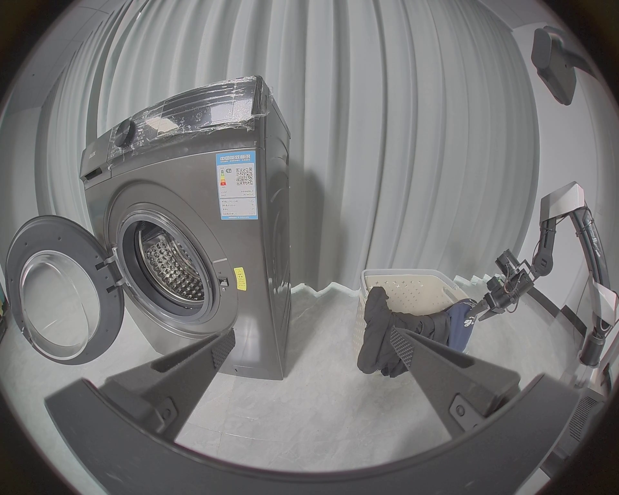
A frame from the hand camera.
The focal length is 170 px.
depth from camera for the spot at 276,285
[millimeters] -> 397 mm
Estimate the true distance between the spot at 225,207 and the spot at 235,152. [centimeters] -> 9.0 cm
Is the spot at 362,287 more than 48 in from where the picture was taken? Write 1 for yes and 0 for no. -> 0
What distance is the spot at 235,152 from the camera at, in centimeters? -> 22.6 cm
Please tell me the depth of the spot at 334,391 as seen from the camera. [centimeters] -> 48.8 cm
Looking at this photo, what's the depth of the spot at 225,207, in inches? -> 10.3 in
